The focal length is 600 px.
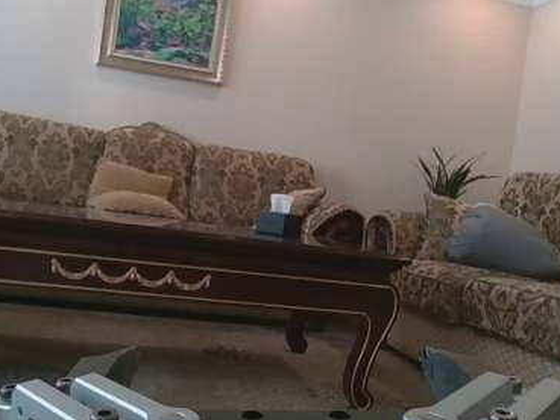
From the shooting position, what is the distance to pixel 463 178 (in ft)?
13.03

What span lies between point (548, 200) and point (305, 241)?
1419 millimetres

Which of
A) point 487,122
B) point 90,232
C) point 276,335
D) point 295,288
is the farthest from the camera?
point 487,122

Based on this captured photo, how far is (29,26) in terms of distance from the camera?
142.14 inches

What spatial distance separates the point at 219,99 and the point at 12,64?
1298 mm

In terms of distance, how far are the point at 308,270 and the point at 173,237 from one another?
16.95 inches

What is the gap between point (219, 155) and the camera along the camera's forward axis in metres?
3.64

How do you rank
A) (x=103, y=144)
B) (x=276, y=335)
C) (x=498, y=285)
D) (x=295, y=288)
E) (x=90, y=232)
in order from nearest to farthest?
(x=90, y=232), (x=295, y=288), (x=498, y=285), (x=276, y=335), (x=103, y=144)

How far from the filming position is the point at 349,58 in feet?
13.59

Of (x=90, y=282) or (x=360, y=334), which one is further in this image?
(x=360, y=334)

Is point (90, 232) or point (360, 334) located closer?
point (90, 232)

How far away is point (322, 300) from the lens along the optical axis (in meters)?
1.86

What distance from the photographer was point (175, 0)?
3.82 metres

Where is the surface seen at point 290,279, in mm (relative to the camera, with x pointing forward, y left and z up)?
(1828, -30, -215)

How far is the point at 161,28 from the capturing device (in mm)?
3807

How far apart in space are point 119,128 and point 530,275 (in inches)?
100.42

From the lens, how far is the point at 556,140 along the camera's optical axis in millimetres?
4066

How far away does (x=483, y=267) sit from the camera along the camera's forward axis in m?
2.54

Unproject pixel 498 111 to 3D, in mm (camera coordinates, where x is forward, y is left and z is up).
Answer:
(4447, -1599, 724)

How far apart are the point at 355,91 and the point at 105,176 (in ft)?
6.00

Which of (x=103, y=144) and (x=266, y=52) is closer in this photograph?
(x=103, y=144)

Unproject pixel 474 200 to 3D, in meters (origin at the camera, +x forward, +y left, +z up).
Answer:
(4.342, -1.391, 0.064)

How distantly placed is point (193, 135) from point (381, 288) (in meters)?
2.29
